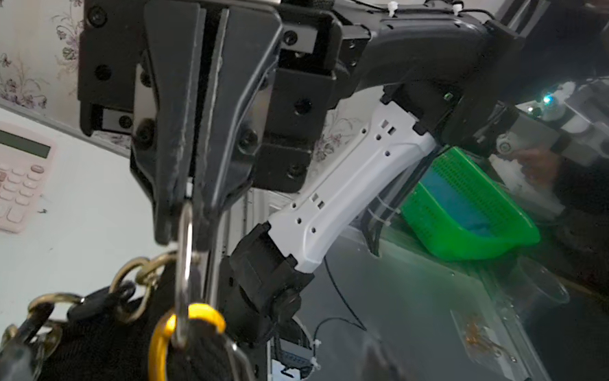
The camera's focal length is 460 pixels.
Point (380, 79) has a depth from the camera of 15 inches.
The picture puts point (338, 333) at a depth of 28 inches.
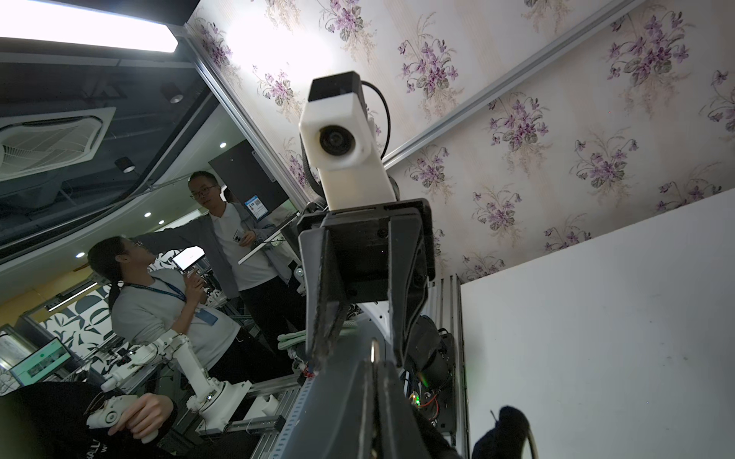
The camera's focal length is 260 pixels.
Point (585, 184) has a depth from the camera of 23 inches.
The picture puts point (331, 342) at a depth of 6 inches.
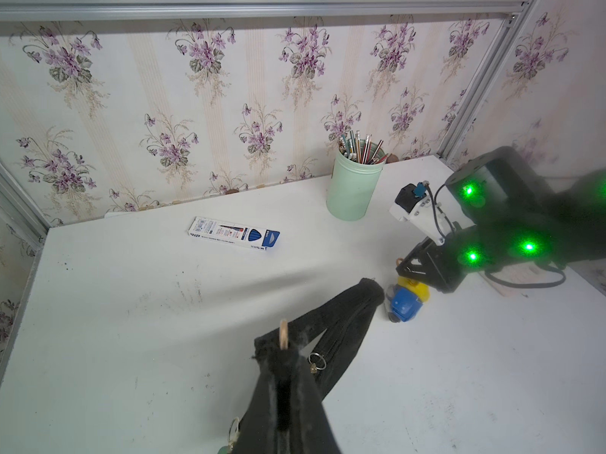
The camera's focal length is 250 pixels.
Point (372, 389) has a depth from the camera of 16 inches.
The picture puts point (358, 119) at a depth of 28 inches.
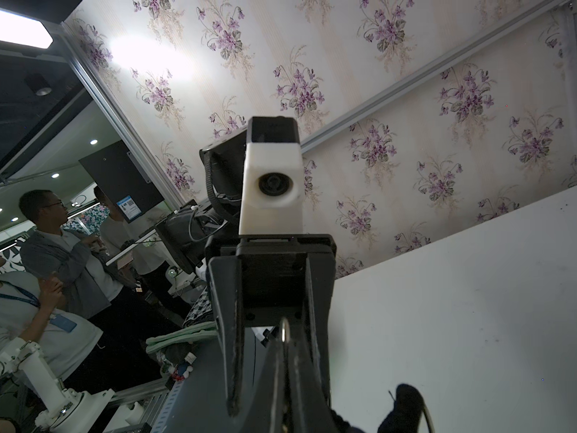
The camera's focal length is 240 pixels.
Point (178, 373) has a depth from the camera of 29 inches.
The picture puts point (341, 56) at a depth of 23 inches.
